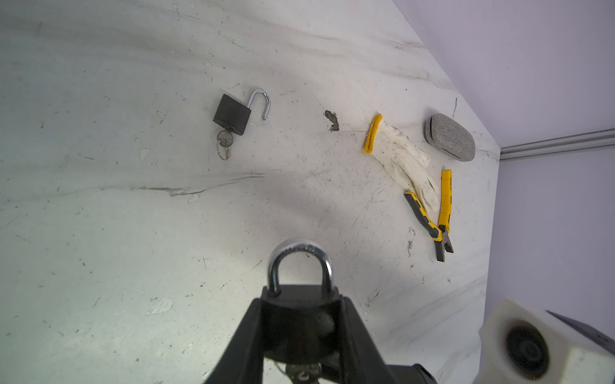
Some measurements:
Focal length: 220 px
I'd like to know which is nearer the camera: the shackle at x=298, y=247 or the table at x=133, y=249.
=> Pretty sure it's the shackle.
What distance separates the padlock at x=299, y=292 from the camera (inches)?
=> Somewhere near 3.5 in.
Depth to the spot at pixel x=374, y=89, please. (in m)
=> About 0.359 m from the camera.
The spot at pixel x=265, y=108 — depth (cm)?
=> Estimated at 25.5 cm.
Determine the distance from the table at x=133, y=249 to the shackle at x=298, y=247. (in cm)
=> Roughly 18.0 cm in a straight line.
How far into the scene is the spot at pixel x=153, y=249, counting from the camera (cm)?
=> It's 19.4 cm away.
